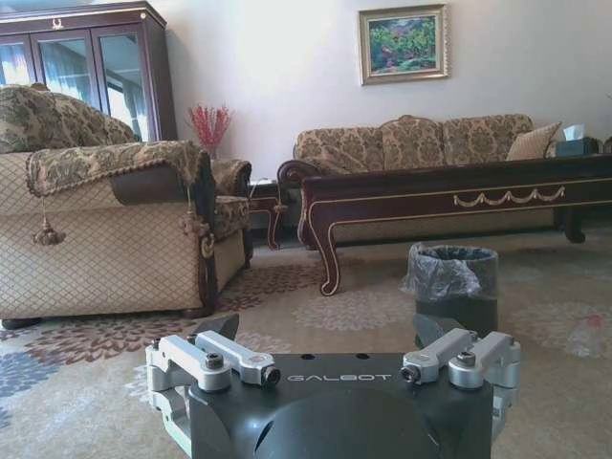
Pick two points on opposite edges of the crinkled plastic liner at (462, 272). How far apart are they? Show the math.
Real span ≈ 21.9 cm
Opposite edges: (409, 271), (497, 274)
Apparent span = √((497 - 409)² + (274 - 271)²) = 88 px
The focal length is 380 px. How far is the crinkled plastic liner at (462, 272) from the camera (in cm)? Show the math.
Depth = focal length · real span / apparent span = 380 · 21.9 / 88 = 94.6 cm
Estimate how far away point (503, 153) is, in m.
3.139
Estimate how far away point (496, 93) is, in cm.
345.9
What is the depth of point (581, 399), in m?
0.763
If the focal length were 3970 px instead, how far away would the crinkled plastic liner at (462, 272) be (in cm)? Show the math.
Depth = focal length · real span / apparent span = 3970 · 21.9 / 88 = 988.0 cm
